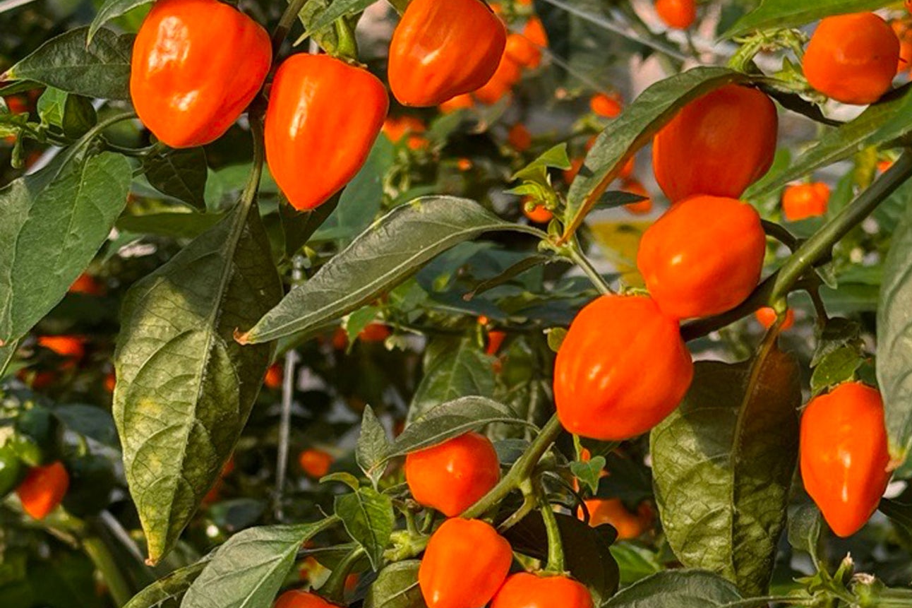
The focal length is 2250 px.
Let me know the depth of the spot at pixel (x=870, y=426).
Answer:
Its depth is about 0.557 meters.
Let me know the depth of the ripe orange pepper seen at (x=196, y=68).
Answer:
Its depth is about 0.571 meters.
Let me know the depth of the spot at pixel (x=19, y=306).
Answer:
Its depth is about 0.574 meters.
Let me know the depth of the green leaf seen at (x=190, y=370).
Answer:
Its depth is about 0.620 meters.
